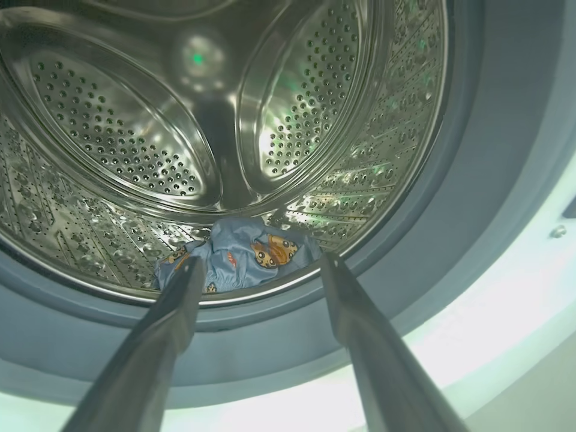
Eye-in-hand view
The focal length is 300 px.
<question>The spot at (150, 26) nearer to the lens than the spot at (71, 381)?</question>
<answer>no</answer>
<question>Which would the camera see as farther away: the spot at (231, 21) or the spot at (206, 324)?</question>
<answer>the spot at (231, 21)</answer>
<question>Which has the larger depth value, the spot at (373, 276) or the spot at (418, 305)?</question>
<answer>the spot at (373, 276)</answer>
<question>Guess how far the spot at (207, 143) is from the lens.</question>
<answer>about 41.0 cm</answer>
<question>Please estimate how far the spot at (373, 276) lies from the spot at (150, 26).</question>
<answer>about 35.6 cm</answer>
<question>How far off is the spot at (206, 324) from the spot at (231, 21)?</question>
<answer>about 33.1 cm</answer>
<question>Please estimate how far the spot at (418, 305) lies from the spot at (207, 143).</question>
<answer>about 33.6 cm</answer>
